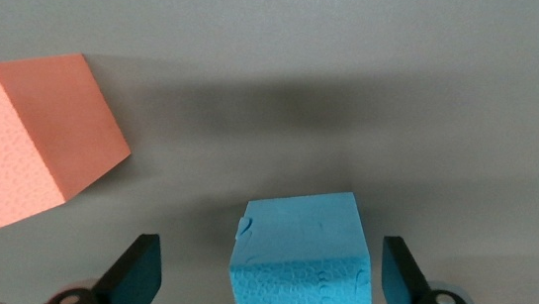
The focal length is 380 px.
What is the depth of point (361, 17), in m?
0.196
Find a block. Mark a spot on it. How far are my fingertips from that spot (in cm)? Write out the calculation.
Where the fingertips would meet: pixel (272, 245), depth ≈ 16.4 cm
Block: pixel (299, 261), depth ≈ 15.2 cm
Ahead = object depth − fingertip depth = 15.2 − 16.4 = -1.2 cm
Right of the fingertips ≈ 1.1 cm
Down from the fingertips ≈ 0.2 cm
Distance = √(ahead² + right² + down²) = √((-1.2)² + 1.1² + 0.2²) = 1.6 cm
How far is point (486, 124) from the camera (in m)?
0.207
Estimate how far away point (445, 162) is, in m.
0.211
